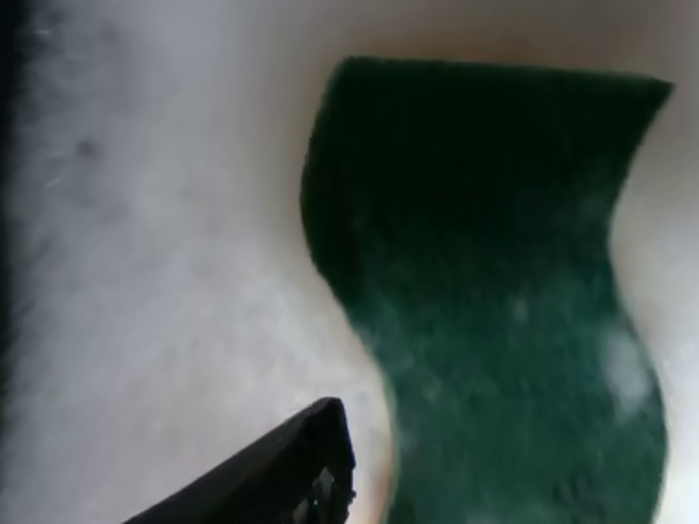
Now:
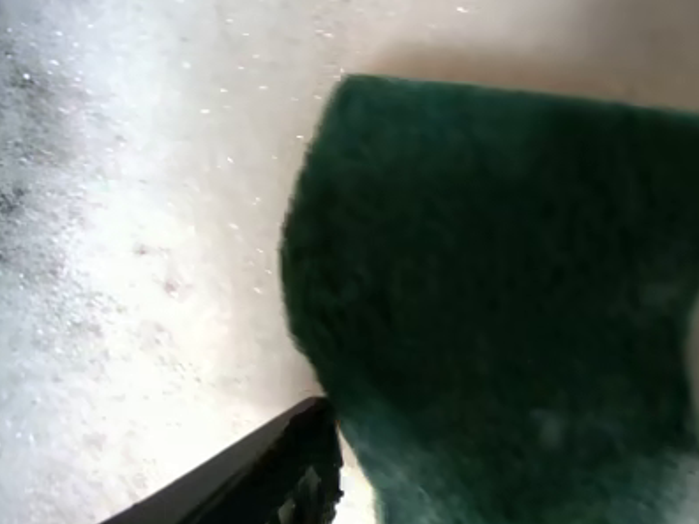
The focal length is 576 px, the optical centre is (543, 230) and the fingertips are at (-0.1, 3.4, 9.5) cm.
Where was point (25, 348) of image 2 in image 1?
[105, 277]
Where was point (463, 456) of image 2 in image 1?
[457, 337]
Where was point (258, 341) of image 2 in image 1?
[292, 261]
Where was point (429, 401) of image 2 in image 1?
[429, 300]
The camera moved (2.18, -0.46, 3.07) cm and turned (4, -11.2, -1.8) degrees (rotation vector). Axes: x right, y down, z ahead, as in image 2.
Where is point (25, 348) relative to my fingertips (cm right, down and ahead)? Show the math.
Same point in image 1: (105, 277)
Lens distortion: small
Without the rotation = (105, 277) rotated by (-4, 11.2, 1.8) degrees = (258, 299)
Shift in x = 258 - 25 = 233 px
Pixels from centre = 258 - 543 = -285 px
Depth = (focal length × move right - pixels from centre × move ahead) / shift = (576 × 2.18 - (-285) × 3.07) / 233 = (1255.68 - (-874.95)) / 233 = 2130.63 / 233 = 9.1 cm
Right of the camera = (x - centre x) × depth / focal length = (25 - 543) × 9.1 / 576 = -8.2 cm
Down from the camera = (y - centre y) × depth / focal length = (348 - 230) × 9.1 / 576 = 1.9 cm
From the fingertips = (right, down, depth) - fingertips = (-8.2, 1.9, 9.1) - (-0.1, 3.4, 9.5) = (-8.1, -1.5, -0.4) cm
Between the fingers? no
